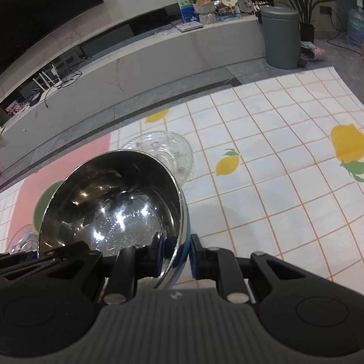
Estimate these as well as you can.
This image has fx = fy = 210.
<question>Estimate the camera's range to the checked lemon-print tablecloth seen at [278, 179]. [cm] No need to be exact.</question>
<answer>26 centimetres</answer>
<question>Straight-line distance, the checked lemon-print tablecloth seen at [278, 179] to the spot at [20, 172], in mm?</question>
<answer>1745 millimetres</answer>
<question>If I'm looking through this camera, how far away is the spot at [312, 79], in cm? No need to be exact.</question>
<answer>34 centimetres</answer>
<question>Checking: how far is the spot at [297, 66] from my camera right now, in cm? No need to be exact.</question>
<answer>106 centimetres</answer>
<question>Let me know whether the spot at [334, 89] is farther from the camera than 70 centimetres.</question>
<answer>no</answer>
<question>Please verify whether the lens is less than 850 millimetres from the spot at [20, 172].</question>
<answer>no</answer>
